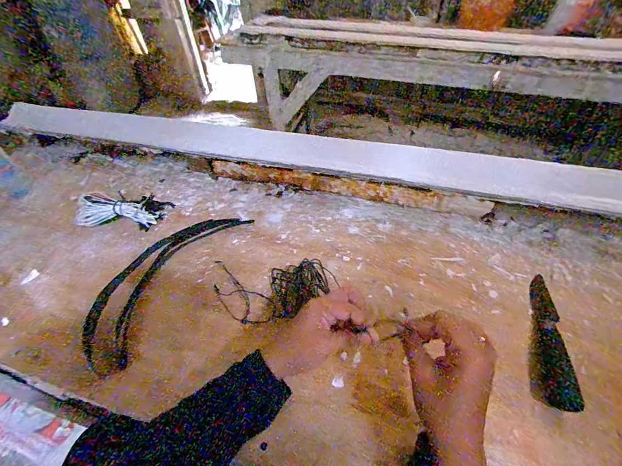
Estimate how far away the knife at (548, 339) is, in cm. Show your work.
Edge pixels: (533, 276), (573, 412)
Actual size parallel to the image plane ≈ 19.0 cm
Size in the image = √((573 - 533)² + (412 - 276)²) = 142 px
Focal length ≈ 310 px
Distance from the camera = focal length · actual size / size in the image = 310 · 19.0 / 142 = 41.5 cm
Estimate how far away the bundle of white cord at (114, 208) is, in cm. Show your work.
Edge pixels: (76, 212), (159, 215)
Actual size parallel to the image plane ≈ 14.8 cm
Size in the image = √((159 - 76)² + (215 - 212)²) = 83 px
Distance from the camera = focal length · actual size / size in the image = 310 · 14.8 / 83 = 55.3 cm
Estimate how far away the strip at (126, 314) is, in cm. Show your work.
Edge pixels: (223, 218), (91, 368)
Actual size parallel to the image plane ≈ 32.1 cm
Size in the image = √((223 - 91)² + (368 - 218)²) = 200 px
Distance from the camera = focal length · actual size / size in the image = 310 · 32.1 / 200 = 49.8 cm
